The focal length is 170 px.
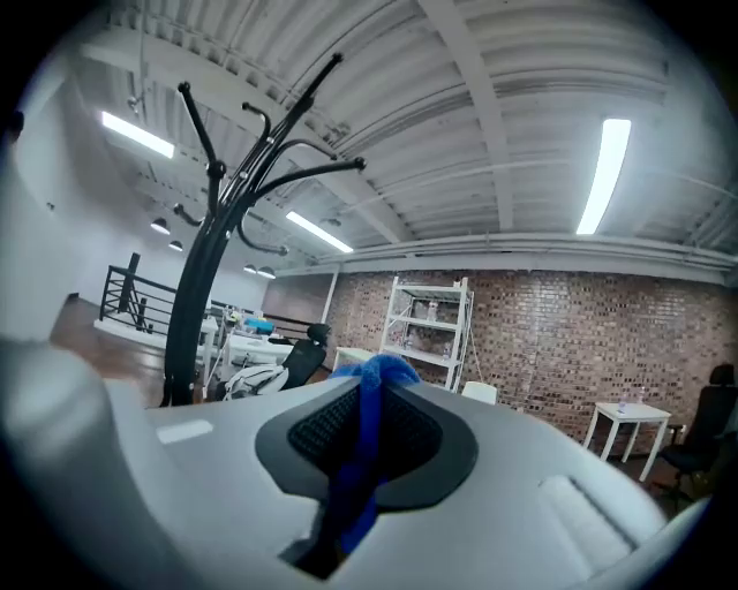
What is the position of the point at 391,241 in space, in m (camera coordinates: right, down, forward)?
(0.316, -0.800, 2.763)

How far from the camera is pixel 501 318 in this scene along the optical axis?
6.515 ft

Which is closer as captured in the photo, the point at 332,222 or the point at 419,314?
the point at 332,222

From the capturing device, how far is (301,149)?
1.35 meters

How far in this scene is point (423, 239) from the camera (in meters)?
3.08

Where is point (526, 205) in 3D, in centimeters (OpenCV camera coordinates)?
(186.1, -102.6, 157.3)

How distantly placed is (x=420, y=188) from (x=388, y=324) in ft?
5.95

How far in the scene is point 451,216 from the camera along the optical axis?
228.6cm

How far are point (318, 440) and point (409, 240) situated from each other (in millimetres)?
3071

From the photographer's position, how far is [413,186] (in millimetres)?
1503

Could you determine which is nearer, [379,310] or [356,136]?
[356,136]

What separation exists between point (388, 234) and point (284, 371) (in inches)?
88.39

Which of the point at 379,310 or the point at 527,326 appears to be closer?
the point at 527,326

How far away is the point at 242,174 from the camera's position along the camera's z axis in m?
0.22

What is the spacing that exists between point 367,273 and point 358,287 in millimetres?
367

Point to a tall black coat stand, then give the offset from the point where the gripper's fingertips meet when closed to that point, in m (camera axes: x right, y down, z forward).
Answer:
(212, 242), offset (-0.230, -0.125, 0.095)

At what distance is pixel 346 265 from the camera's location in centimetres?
426.0

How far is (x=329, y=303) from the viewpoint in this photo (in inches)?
165.06
